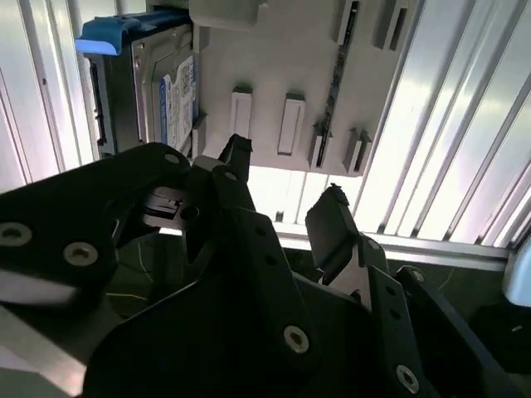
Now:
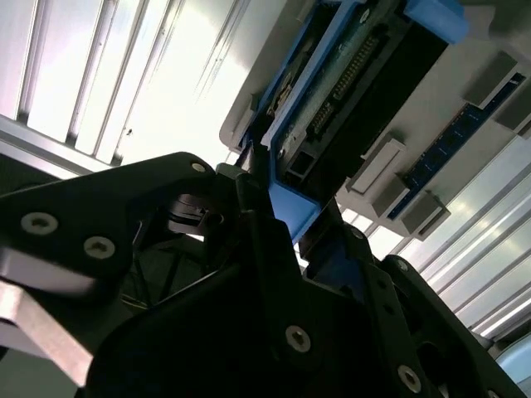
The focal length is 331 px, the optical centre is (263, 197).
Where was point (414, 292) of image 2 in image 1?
on the gripper
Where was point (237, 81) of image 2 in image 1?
hidden
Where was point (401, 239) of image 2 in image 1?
[358, 180]
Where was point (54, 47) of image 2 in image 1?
[26, 133]
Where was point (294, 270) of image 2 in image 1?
on the gripper
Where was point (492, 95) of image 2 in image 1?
[343, 29]
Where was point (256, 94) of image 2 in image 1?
hidden
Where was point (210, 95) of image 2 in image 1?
hidden
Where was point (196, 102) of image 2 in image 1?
hidden
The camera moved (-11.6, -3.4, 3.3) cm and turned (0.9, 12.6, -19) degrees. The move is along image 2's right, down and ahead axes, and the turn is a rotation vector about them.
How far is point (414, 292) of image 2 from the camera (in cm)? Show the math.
In image 1: it moves with the camera, so can't triangulate
Depth by eye ≈ 10.6 cm
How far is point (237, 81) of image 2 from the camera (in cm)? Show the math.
In image 1: hidden, so can't triangulate
Depth by eye ≈ 25.3 cm
